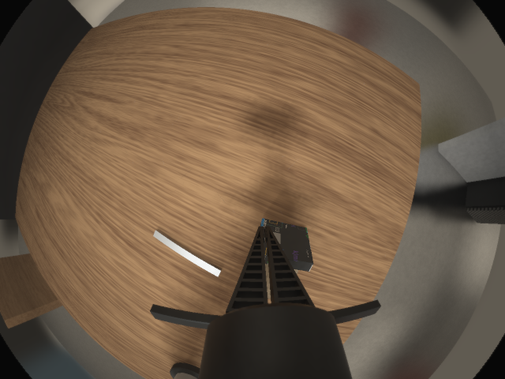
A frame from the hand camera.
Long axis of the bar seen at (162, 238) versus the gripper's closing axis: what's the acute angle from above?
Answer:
about 26 degrees
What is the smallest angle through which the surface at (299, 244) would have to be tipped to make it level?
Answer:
about 64 degrees
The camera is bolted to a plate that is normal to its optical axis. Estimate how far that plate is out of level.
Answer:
about 5 degrees
